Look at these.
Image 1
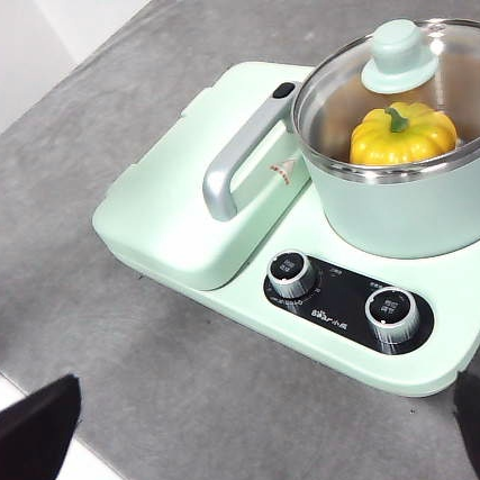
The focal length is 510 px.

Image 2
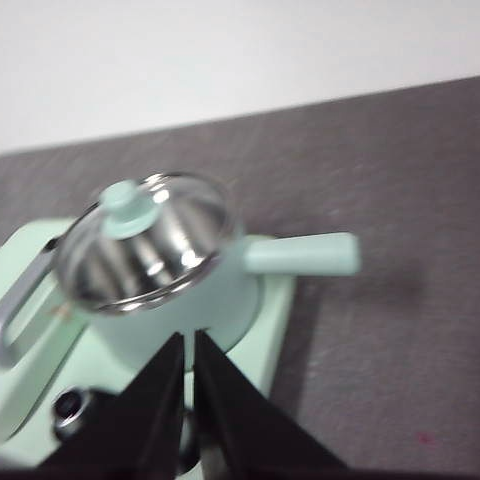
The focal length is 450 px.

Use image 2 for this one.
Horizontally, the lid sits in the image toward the left.
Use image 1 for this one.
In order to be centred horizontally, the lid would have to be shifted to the left.
